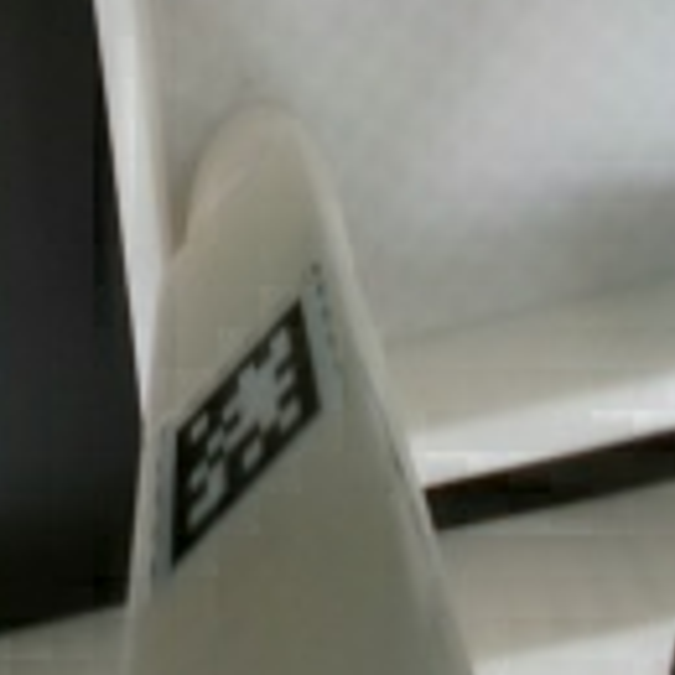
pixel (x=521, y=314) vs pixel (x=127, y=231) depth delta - 1.8 inches.
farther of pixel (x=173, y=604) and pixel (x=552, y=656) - Pixel (x=552, y=656).
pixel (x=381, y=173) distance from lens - 7.0 inches.
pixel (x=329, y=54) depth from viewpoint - 6.7 inches.
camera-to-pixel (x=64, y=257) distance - 6.8 inches.
